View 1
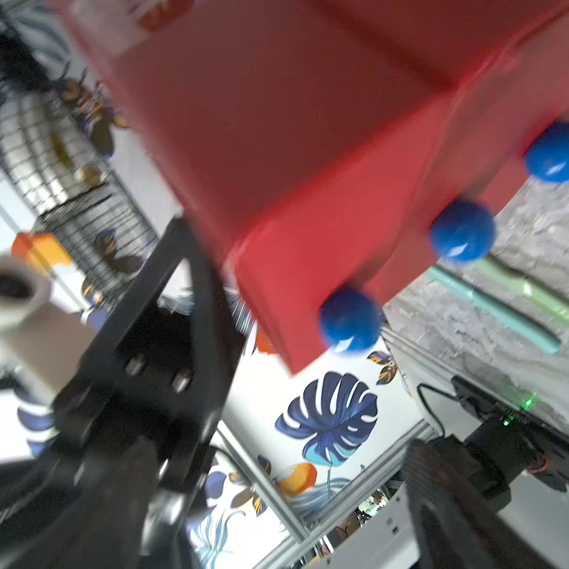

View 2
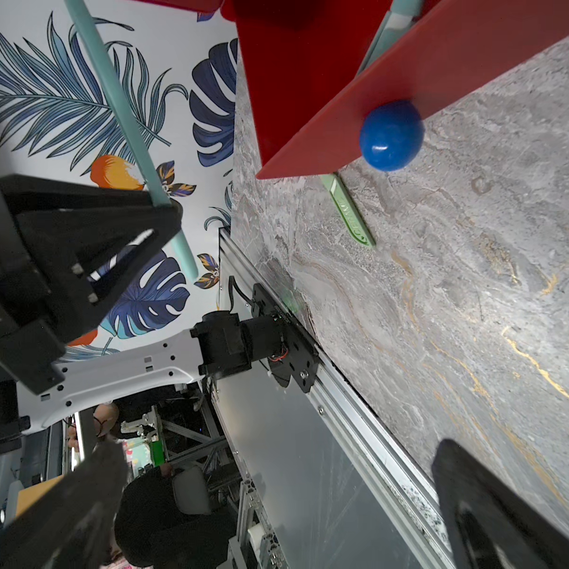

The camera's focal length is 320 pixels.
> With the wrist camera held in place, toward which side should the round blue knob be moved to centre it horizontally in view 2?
left
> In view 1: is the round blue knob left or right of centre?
right
